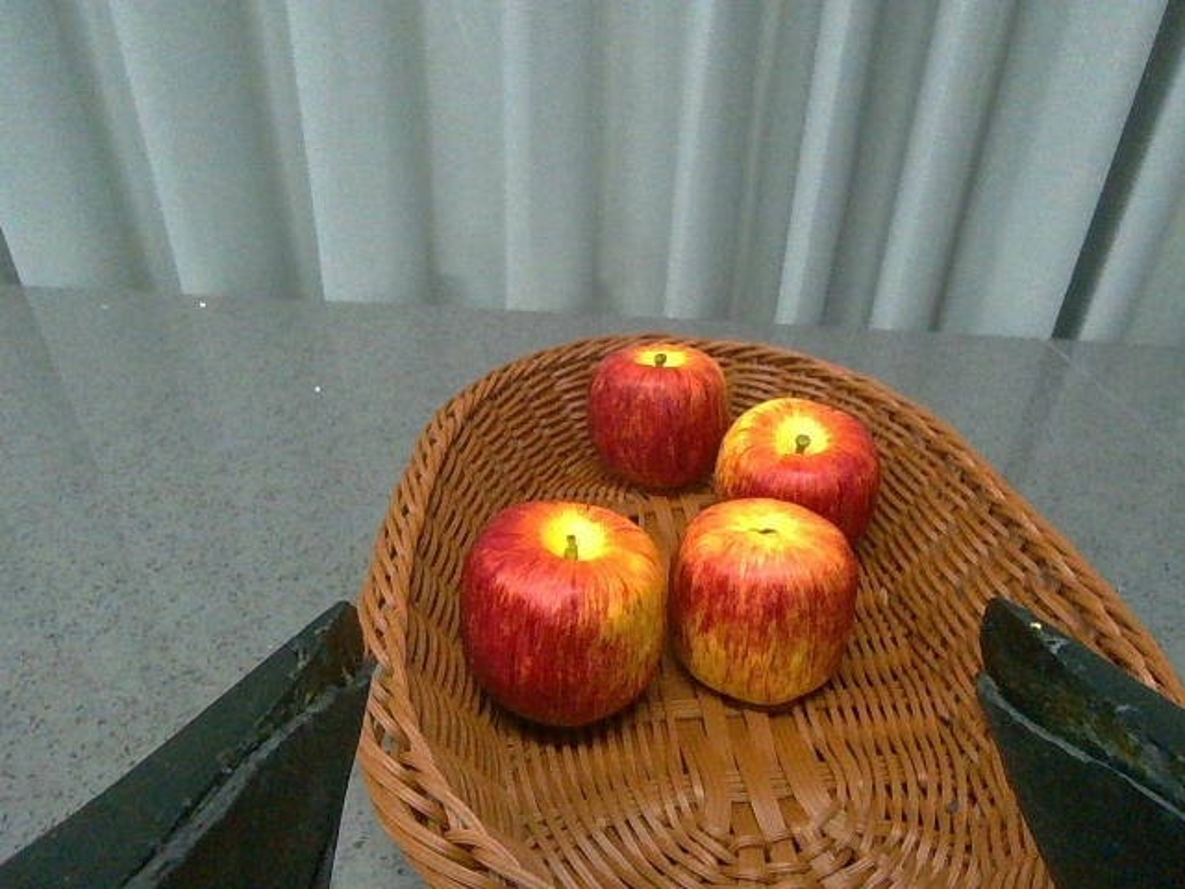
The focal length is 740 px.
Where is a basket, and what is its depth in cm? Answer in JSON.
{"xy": [861, 786], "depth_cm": 23.5}
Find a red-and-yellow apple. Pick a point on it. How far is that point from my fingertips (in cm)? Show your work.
Where the fingertips would meet: at (657, 611), depth: about 10.2 cm
Red-and-yellow apple: at (660, 393), depth: about 34.1 cm
Ahead = object depth - fingertip depth = 34.1 - 10.2 = 23.9 cm
Right of the fingertips: about 2.2 cm
Down from the fingertips: about -5.0 cm
Total distance = sqrt(ahead^2 + right^2 + down^2) = sqrt(23.9^2 + 2.2^2 + (-5.0)^2) = 24.5 cm
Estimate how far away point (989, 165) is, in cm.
60.5
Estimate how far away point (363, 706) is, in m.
0.096
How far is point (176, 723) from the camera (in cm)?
26.4
